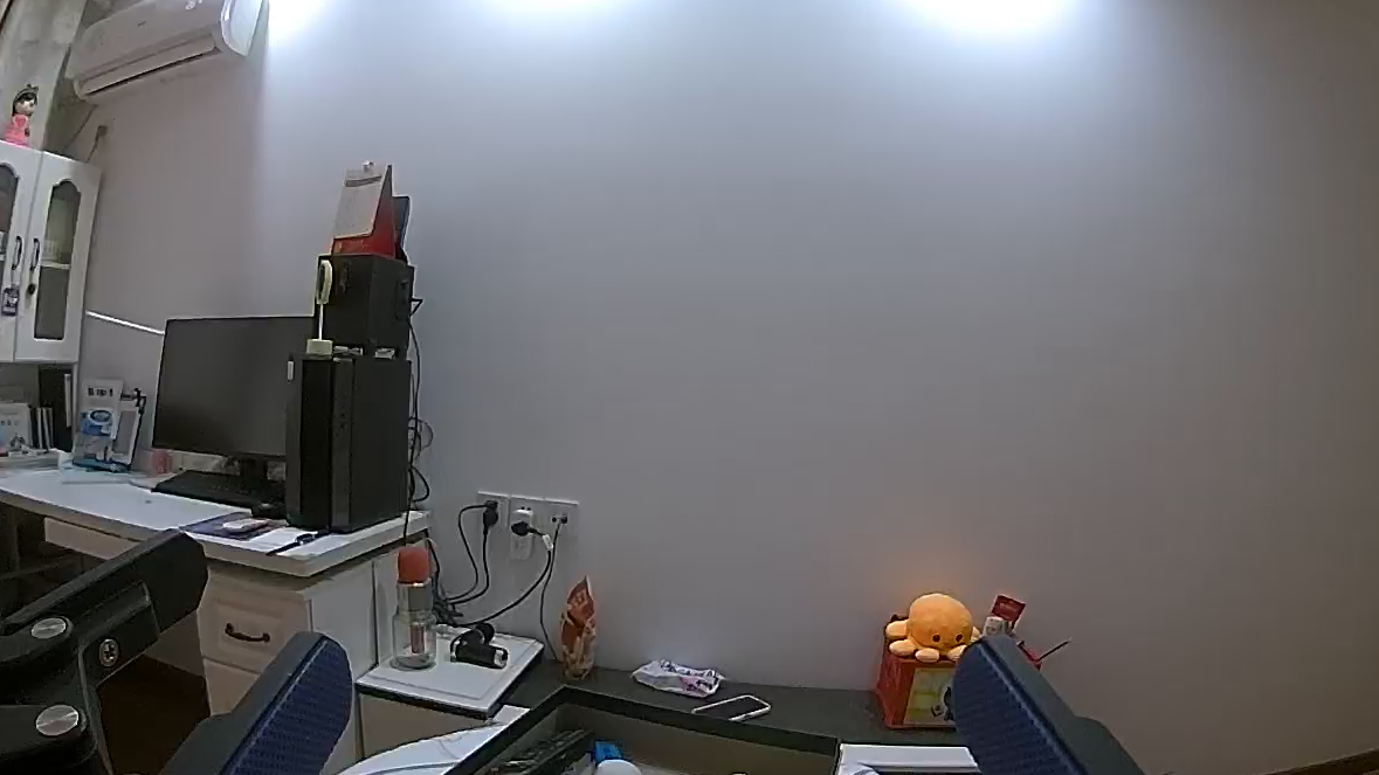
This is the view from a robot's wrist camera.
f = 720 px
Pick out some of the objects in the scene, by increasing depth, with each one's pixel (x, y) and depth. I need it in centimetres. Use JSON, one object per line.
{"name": "red box", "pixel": [910, 693], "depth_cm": 135.5}
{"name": "orange plush toy", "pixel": [937, 627], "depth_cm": 135.6}
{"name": "black computer tower", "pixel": [347, 458], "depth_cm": 139.7}
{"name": "glass bottle", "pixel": [414, 641], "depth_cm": 144.8}
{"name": "black keyboard", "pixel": [218, 488], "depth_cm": 159.9}
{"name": "black computer monitor", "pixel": [222, 382], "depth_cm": 162.0}

